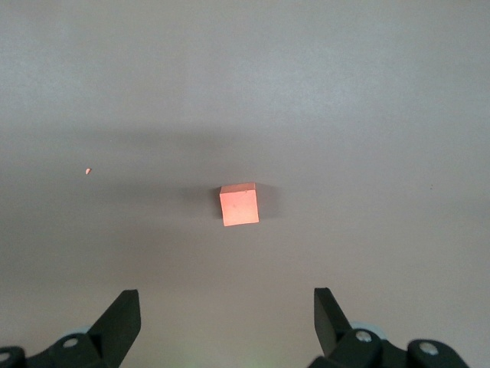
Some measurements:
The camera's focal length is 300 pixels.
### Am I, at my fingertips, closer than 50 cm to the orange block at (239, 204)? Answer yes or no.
yes

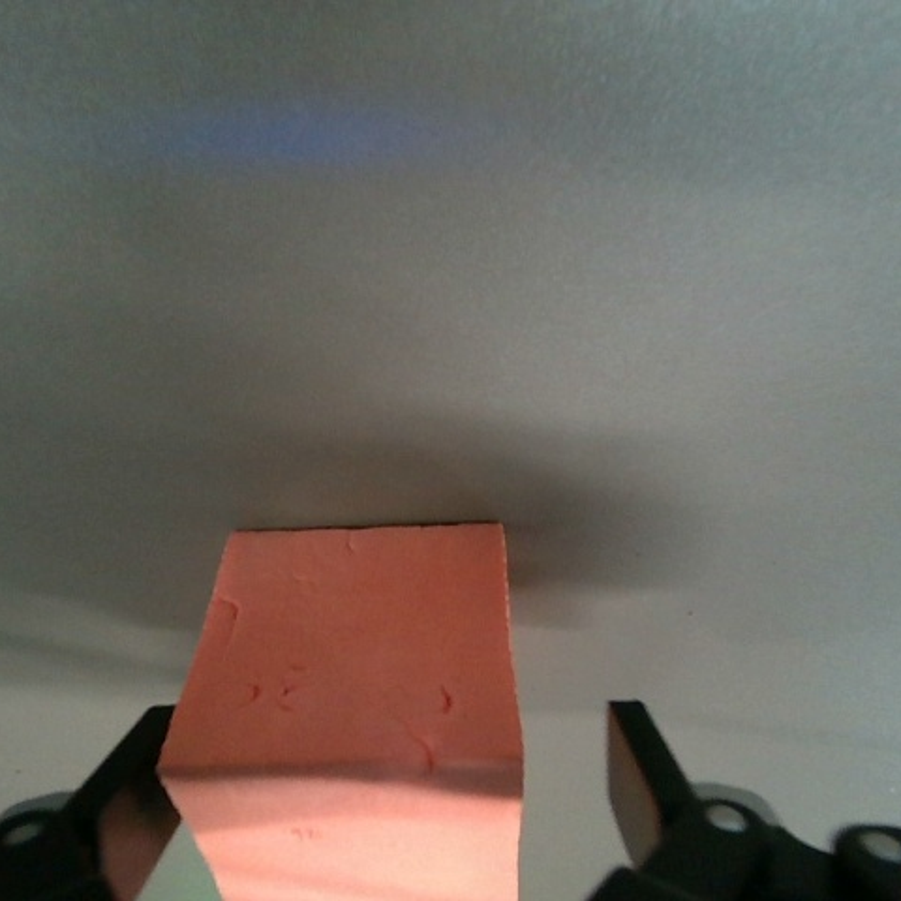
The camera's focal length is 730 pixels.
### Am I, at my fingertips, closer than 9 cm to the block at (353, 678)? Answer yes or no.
yes

